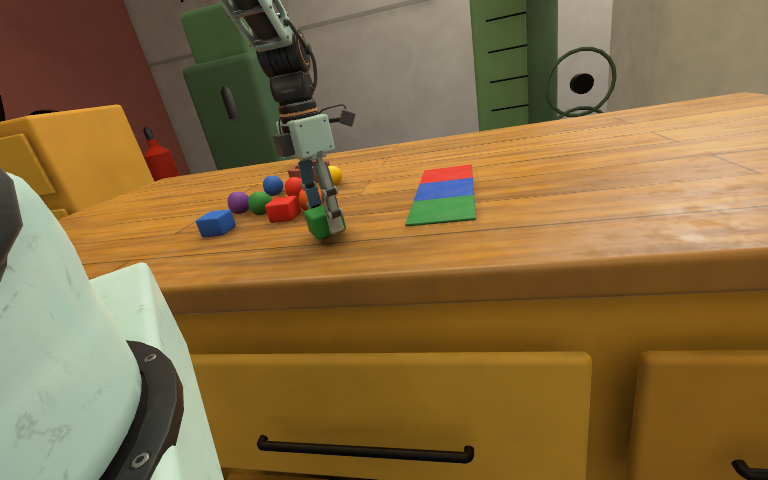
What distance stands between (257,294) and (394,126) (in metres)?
4.908

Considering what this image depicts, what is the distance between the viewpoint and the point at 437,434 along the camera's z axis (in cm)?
62.6

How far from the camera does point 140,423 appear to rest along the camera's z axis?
12.1cm

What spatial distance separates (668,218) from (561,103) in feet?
15.863

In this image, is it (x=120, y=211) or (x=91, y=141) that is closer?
(x=120, y=211)

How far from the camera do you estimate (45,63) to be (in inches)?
163.26

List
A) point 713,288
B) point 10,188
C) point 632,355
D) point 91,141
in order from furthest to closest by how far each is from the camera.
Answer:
point 91,141 → point 632,355 → point 713,288 → point 10,188

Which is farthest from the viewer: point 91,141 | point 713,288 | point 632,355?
point 91,141

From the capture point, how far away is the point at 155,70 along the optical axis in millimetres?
5517

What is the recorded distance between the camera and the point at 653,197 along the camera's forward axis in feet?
2.044

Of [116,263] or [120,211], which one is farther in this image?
[120,211]

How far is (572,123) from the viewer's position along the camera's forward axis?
4.227 feet

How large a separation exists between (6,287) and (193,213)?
1.109 metres

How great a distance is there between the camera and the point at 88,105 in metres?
4.579

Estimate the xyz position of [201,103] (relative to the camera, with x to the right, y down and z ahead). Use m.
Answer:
(-1.618, -1.210, 3.312)

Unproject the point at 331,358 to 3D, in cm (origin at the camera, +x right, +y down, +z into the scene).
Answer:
(-8.5, 19.2, 60.7)

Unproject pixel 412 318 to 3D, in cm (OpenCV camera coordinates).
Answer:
(4.8, 13.3, 63.2)

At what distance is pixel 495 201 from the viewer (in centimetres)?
73.7

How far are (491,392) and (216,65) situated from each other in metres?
3.470

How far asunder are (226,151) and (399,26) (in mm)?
2762

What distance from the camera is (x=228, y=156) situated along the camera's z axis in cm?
348.4

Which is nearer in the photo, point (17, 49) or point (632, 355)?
point (632, 355)

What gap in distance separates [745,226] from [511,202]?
0.327m
